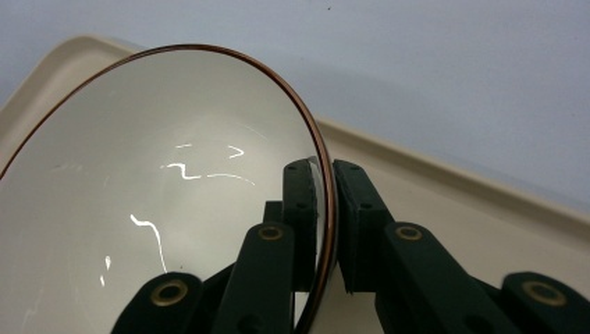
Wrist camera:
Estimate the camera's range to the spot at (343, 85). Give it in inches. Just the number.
6.0

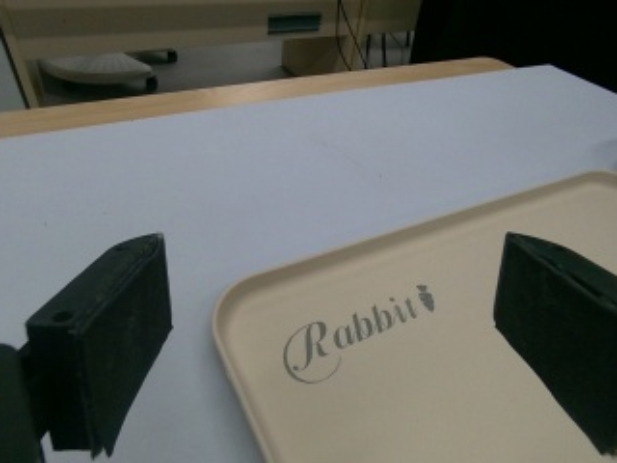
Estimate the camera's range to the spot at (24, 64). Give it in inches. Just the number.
44.1

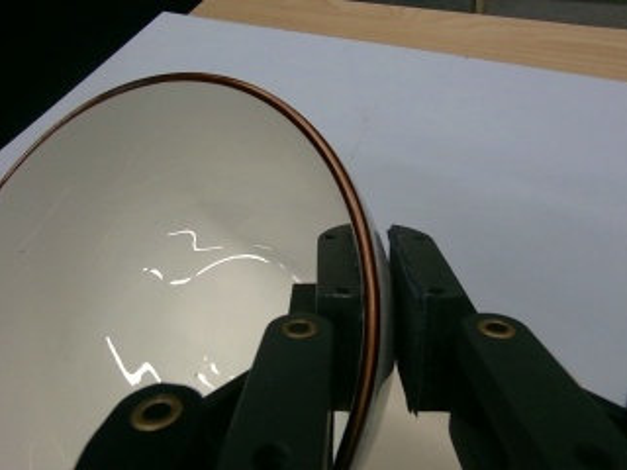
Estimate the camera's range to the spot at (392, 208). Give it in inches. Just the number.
11.4

